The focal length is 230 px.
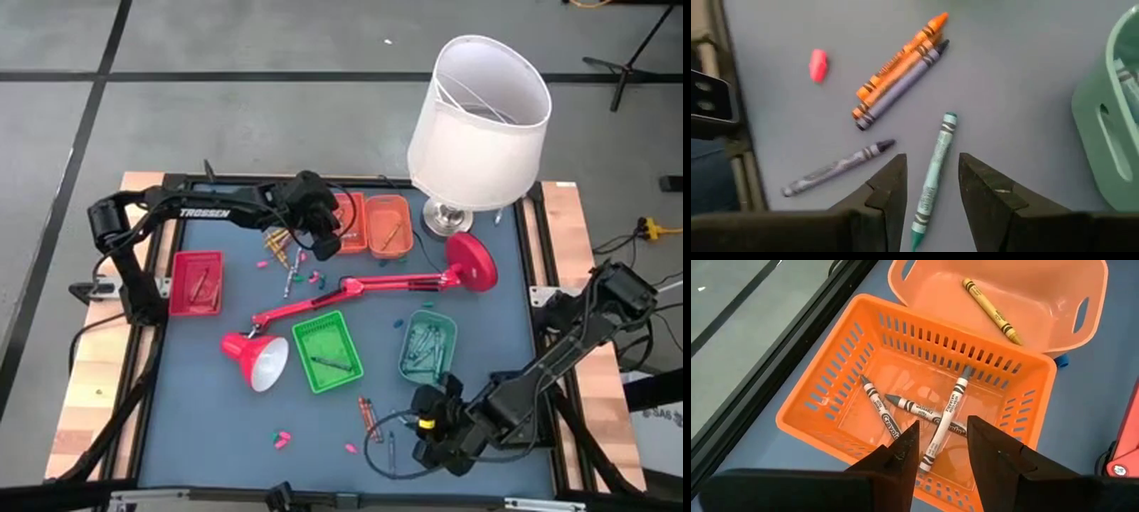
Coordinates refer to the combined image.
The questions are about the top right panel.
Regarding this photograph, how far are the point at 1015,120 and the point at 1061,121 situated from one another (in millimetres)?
26

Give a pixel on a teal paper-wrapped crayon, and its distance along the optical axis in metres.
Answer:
(935, 176), 0.149 metres

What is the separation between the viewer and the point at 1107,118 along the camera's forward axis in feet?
0.335

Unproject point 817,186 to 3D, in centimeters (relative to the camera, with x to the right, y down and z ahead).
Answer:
(-7.3, 4.6, 17.1)

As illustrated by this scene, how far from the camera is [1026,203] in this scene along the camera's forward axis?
6.0cm

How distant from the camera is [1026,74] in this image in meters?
0.153

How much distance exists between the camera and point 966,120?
155 mm

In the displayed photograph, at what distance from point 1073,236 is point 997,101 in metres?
0.120

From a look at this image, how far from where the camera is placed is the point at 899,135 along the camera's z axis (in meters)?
0.164

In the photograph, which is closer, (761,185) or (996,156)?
(996,156)

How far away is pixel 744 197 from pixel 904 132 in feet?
0.464

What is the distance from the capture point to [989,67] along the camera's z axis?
6.28 inches

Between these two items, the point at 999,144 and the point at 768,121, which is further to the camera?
the point at 768,121

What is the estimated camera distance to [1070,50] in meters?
0.149

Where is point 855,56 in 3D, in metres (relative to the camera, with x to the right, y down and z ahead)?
(-0.049, -0.057, 0.188)

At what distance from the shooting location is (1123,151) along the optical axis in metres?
0.092

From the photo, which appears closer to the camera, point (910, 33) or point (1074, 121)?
point (1074, 121)

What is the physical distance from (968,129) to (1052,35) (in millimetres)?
86
